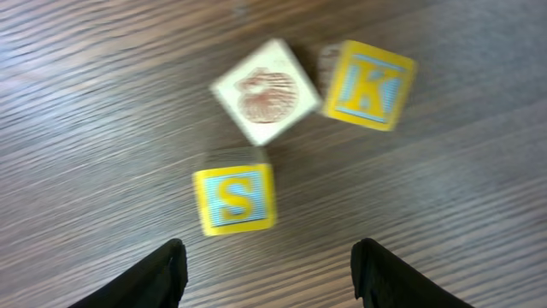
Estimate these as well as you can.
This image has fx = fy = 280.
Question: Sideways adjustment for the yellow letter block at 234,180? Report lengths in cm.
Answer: 1.5 to the left

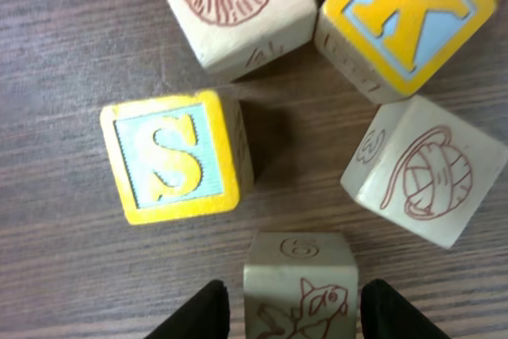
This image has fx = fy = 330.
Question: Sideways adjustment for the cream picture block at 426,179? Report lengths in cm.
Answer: 3.2 to the right

